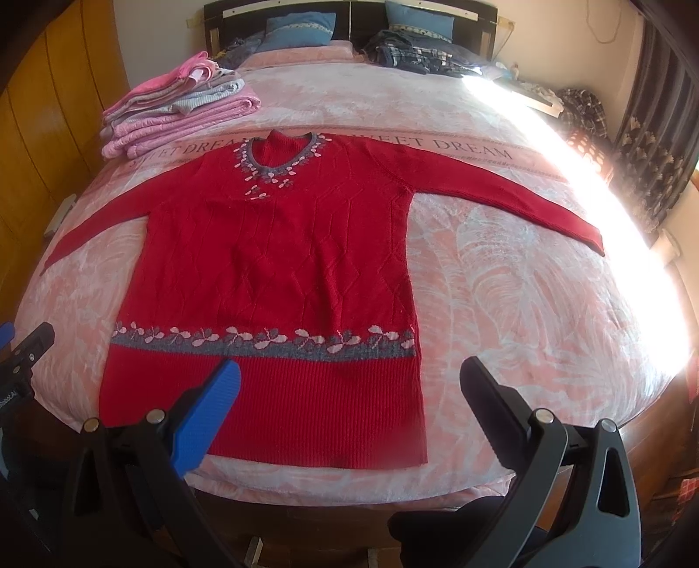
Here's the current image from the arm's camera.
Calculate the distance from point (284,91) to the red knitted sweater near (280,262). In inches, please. roughly 29.7 inches
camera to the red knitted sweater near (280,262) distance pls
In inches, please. roughly 12.4 inches
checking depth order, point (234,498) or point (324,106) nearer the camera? point (234,498)
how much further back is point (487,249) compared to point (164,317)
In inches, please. roughly 2.7 inches
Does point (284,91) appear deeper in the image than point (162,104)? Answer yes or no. yes
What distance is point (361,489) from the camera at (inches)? roughly 7.5 inches
